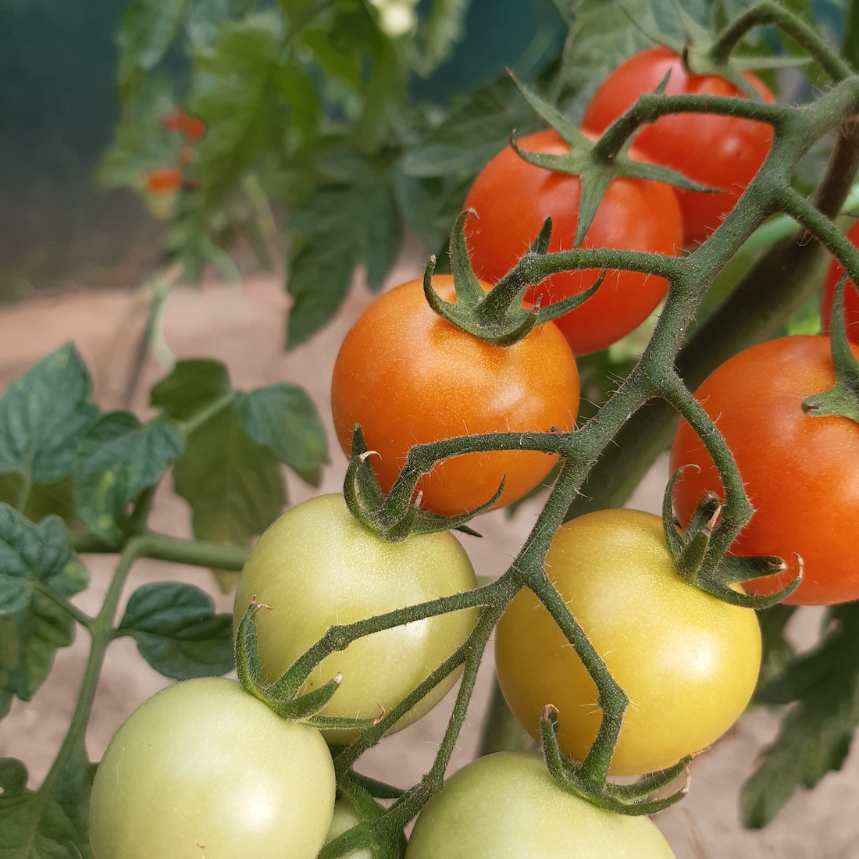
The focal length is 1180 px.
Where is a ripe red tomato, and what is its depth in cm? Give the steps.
Position in the image: (450, 397)
Edge pixels: (338, 355), (568, 429)
Apparent size = √((568 − 338)² + (429 − 355)²) = 242 px
True size ≈ 3.3 cm
Depth = focal length × true size ÷ apparent size = 1180 × 3.3 ÷ 242 = 16.1 cm
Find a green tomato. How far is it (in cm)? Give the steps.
Position in the image: (351, 591)
Edge pixels: (256, 544), (457, 673)
Apparent size = √((457 − 256)² + (673 − 544)²) = 239 px
True size ≈ 3.1 cm
Depth = focal length × true size ÷ apparent size = 1180 × 3.1 ÷ 239 = 15.3 cm
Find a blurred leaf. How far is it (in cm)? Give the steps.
Position in the image: (340, 240)
Edge pixels: (290, 344), (381, 161)
Apparent size = √((381 − 290)² + (344 − 161)²) = 204 px
True size ≈ 4.9 cm
Depth = focal length × true size ÷ apparent size = 1180 × 4.9 ÷ 204 = 28.3 cm
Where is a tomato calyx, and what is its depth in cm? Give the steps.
Position in the image: (396, 503)
Edge pixels: (344, 479), (480, 535)
Apparent size = √((480 − 344)² + (535 − 479)²) = 147 px
True size ≈ 1.9 cm
Depth = focal length × true size ÷ apparent size = 1180 × 1.9 ÷ 147 = 15.3 cm
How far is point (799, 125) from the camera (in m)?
0.155
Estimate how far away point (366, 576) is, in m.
0.152
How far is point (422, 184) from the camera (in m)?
0.284
